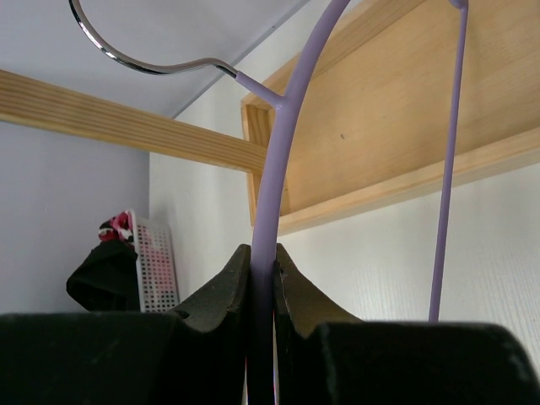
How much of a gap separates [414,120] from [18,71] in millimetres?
796

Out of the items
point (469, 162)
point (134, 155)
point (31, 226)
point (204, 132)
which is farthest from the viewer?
point (134, 155)

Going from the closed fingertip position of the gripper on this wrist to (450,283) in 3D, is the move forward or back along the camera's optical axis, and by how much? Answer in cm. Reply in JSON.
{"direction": "forward", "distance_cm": 18.4}

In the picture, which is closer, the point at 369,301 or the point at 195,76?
the point at 369,301

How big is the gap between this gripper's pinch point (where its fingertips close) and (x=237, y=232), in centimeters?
47.7

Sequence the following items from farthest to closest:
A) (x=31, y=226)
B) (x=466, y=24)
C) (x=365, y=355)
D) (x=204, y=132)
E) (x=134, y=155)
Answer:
(x=134, y=155)
(x=31, y=226)
(x=204, y=132)
(x=466, y=24)
(x=365, y=355)

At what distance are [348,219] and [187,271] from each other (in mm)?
453

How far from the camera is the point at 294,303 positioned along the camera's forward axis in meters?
0.08

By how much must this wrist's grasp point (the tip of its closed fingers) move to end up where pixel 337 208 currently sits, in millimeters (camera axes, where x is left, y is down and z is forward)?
(-84, -16, 242)

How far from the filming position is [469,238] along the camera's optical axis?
323 mm

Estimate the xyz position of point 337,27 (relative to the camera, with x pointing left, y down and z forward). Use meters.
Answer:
(-0.086, -0.228, 0.420)

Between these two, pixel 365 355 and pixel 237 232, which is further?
pixel 237 232

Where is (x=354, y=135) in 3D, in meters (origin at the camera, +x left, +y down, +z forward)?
(-0.111, -0.092, 0.434)

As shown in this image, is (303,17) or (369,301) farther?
(303,17)

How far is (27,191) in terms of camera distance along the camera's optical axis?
0.85 m

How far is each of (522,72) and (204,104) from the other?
616 mm

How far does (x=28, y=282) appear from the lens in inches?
31.98

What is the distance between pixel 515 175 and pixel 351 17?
26.1 centimetres

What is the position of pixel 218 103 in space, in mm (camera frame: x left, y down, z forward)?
(111, -222, 717)

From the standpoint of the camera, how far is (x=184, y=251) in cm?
77.5

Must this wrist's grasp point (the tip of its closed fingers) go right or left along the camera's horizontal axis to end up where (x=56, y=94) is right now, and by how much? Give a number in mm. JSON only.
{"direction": "left", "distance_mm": 219}

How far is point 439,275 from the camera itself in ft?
1.05

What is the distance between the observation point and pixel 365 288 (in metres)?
0.41

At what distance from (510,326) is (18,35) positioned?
2.808 feet

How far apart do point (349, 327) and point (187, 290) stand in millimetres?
762

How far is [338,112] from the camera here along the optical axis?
45.8cm

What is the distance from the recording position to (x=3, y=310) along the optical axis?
0.77 m
